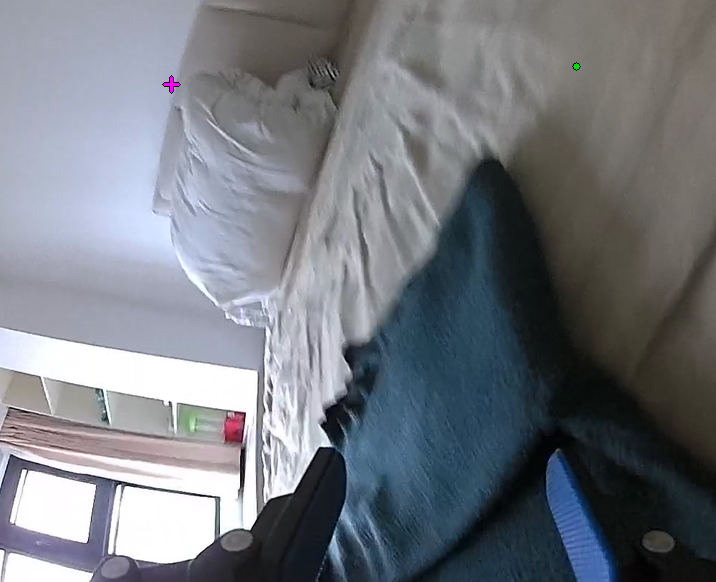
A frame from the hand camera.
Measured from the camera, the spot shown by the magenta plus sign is 1.783 metres away.
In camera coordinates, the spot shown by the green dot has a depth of 0.173 metres.
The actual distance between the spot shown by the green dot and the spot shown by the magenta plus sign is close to 2.082 metres.
